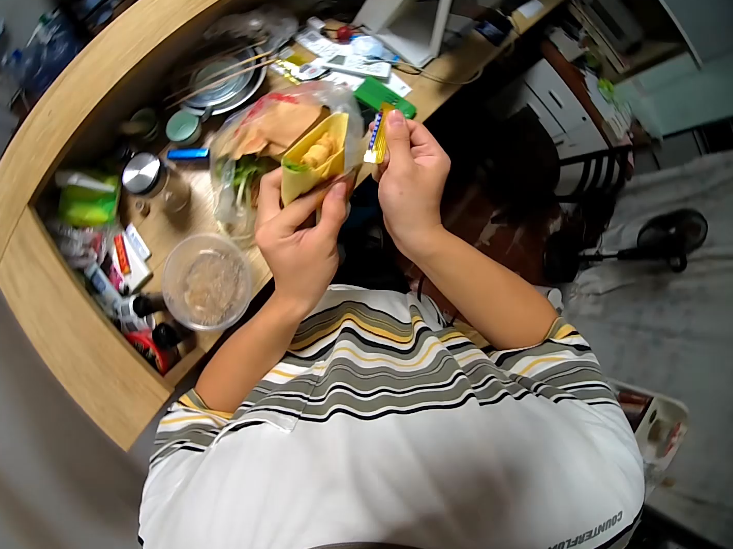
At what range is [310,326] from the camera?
42.7 cm

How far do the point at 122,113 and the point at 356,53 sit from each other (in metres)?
0.53

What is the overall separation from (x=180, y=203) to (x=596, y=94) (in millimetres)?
1790

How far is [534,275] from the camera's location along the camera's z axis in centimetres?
180.0

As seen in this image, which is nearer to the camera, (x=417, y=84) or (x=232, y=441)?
(x=232, y=441)

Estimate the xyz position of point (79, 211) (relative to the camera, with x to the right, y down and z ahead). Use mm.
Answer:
(-531, -110, 399)

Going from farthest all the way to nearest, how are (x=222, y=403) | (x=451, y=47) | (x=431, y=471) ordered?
(x=451, y=47)
(x=222, y=403)
(x=431, y=471)

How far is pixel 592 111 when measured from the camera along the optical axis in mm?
1105

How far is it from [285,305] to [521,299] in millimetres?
257

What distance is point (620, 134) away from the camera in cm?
112.3

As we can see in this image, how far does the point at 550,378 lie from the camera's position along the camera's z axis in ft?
0.86

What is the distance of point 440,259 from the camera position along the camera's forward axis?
0.31 metres

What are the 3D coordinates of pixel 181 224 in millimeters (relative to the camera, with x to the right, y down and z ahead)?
(-365, -97, 548)

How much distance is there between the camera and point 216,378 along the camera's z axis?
13.22 inches

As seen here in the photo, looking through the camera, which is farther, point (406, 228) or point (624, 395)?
point (624, 395)

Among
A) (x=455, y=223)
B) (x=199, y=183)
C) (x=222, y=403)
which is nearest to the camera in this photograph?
(x=222, y=403)

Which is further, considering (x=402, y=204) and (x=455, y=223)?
(x=455, y=223)

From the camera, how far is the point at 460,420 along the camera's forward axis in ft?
0.71

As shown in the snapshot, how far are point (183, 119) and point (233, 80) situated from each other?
12.7 cm

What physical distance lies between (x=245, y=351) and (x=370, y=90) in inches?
22.93

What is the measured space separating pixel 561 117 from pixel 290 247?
5.489 ft

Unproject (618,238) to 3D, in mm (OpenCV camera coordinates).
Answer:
(1718, -225, 1640)

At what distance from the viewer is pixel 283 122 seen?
1.745 feet
